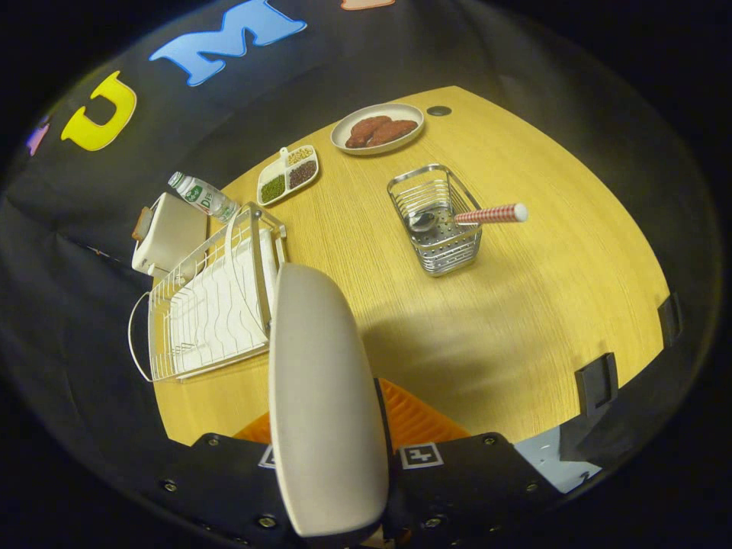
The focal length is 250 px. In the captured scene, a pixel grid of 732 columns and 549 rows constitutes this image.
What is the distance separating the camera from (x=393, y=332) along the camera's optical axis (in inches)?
11.40

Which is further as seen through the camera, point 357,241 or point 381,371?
point 357,241

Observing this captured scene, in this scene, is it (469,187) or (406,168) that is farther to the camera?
(406,168)

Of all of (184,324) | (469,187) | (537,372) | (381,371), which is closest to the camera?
(537,372)

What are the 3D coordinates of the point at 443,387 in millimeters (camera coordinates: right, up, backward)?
(86, -141, -239)

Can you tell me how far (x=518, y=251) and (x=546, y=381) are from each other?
180 mm

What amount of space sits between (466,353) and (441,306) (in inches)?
2.73

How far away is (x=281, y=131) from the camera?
589mm

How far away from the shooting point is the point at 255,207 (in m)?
0.364

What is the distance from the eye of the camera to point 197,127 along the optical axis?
45.6 centimetres

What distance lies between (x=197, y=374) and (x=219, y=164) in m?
0.671

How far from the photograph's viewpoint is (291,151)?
0.565 meters

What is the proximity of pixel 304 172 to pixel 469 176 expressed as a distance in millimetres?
323

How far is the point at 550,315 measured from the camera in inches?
8.78

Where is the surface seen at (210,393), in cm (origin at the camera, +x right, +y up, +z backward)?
(-30.4, -26.5, -36.5)

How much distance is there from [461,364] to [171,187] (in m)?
0.915

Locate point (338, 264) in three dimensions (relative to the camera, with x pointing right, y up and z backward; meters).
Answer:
(-0.039, 0.017, -0.362)

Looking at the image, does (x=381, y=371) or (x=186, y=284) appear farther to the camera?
(x=186, y=284)

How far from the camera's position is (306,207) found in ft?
1.459

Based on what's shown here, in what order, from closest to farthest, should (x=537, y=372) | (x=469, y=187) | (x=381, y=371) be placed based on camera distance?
(x=537, y=372), (x=381, y=371), (x=469, y=187)

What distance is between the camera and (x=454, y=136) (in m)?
0.384

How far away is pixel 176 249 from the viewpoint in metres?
0.429

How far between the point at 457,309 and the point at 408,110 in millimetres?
481
